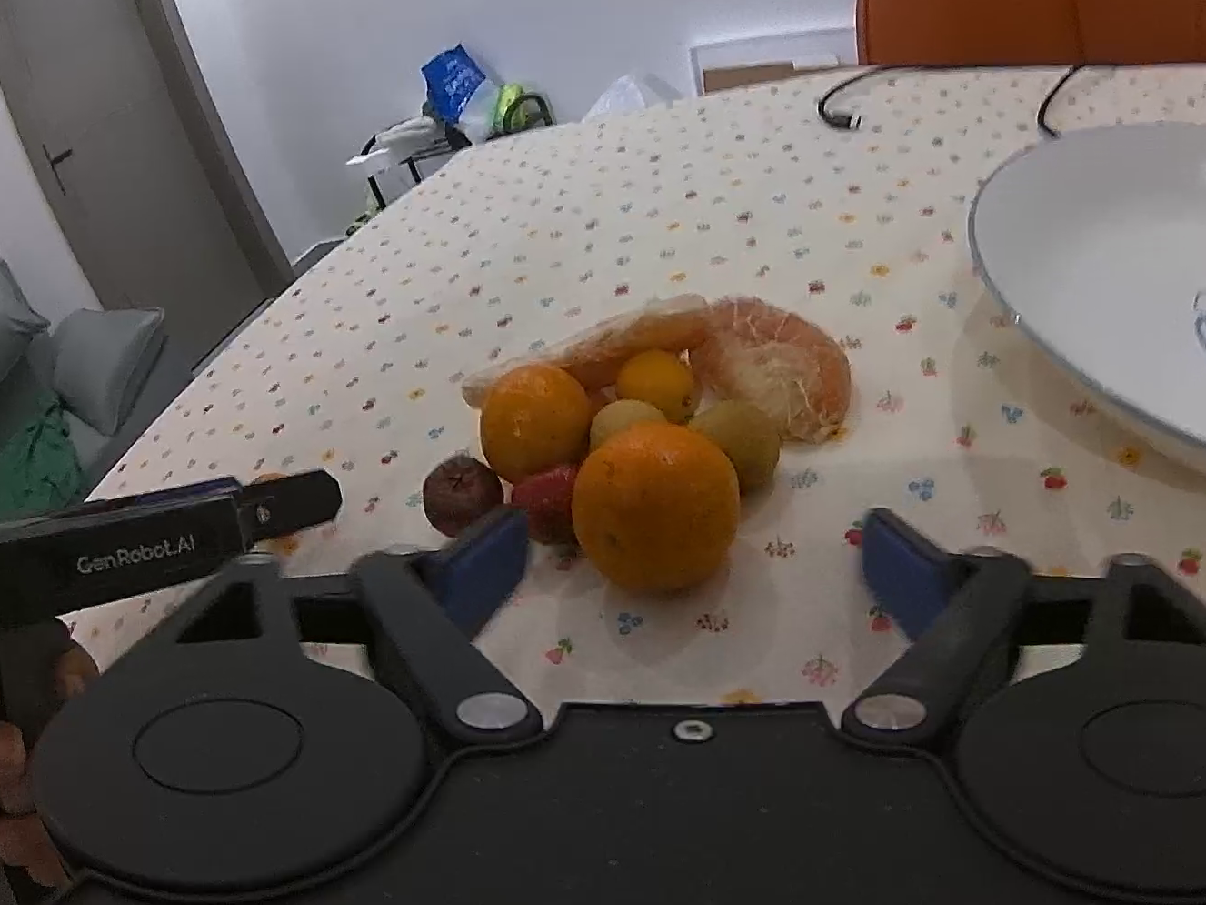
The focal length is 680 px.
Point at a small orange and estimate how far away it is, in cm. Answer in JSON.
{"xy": [655, 497], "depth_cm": 15.1}
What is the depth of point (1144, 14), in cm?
47.9
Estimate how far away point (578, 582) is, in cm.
17.5
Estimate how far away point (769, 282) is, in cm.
27.2
